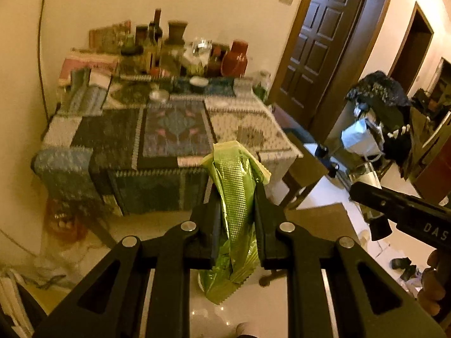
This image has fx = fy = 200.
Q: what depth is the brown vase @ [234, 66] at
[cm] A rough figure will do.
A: Approximately 73 cm
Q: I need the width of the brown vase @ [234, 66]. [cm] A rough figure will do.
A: Approximately 9 cm
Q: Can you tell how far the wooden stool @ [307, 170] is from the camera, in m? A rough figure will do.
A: Approximately 0.93 m
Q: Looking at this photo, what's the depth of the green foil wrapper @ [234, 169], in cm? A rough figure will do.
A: Approximately 11 cm
